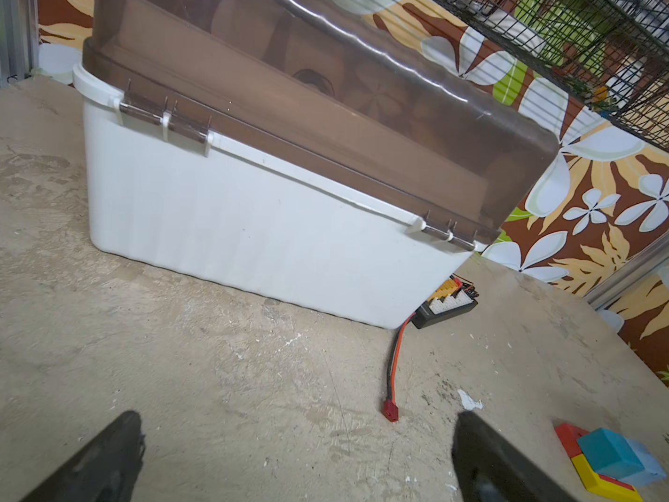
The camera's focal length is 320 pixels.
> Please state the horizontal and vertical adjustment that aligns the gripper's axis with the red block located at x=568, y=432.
right by 11.6 in and down by 9.0 in
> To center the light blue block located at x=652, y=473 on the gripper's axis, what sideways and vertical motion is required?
right by 13.4 in and down by 8.8 in
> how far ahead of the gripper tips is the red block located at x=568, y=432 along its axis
6.2 in
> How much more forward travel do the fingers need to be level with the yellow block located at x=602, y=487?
4.4 in
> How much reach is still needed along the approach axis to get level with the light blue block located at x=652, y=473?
4.5 in
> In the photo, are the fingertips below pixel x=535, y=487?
no
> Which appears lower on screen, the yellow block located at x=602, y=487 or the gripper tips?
the yellow block located at x=602, y=487
